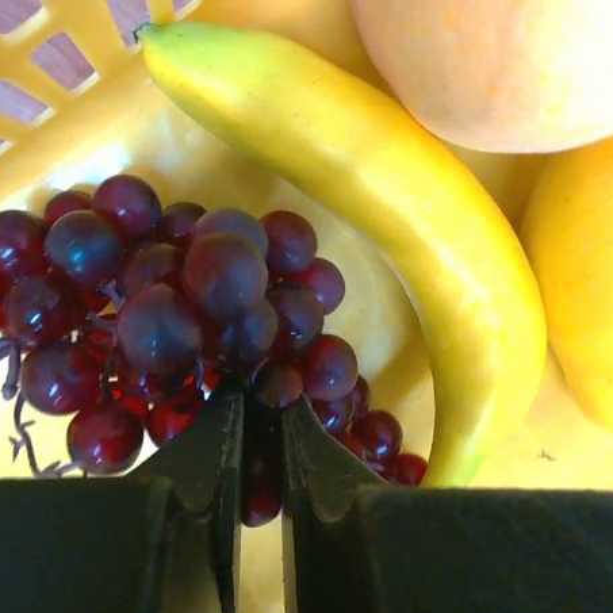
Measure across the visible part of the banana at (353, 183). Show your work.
Real size ~ 13.9 cm
Opposite edges: (251, 31), (517, 426)
Size in pixels = sqrt((517 - 251)**2 + (426 - 31)**2) = 476 px
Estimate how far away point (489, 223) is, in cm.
14.5
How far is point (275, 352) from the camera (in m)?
0.135
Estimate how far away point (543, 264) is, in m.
0.157
